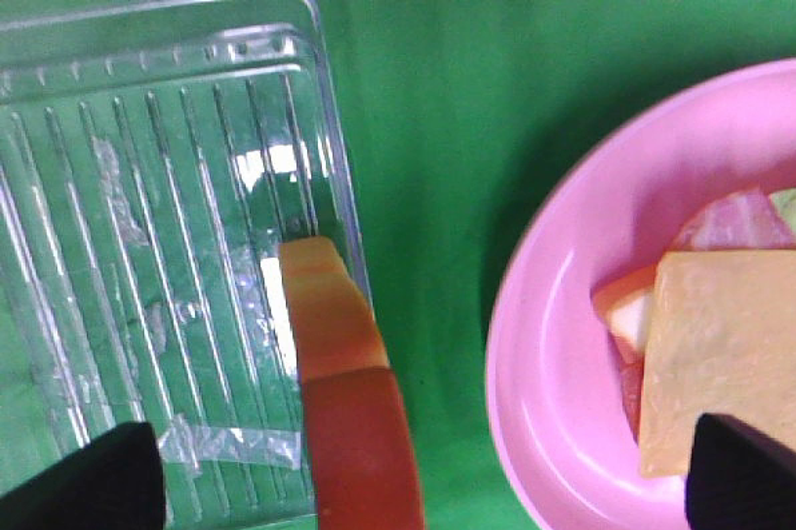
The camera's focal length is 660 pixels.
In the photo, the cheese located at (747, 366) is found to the right of the gripper.
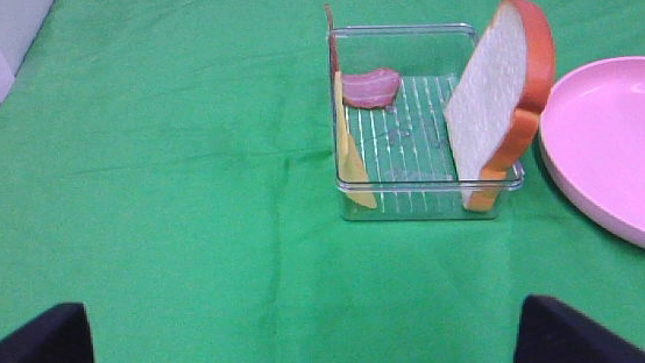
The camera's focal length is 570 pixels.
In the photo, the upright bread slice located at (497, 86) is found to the right of the gripper.
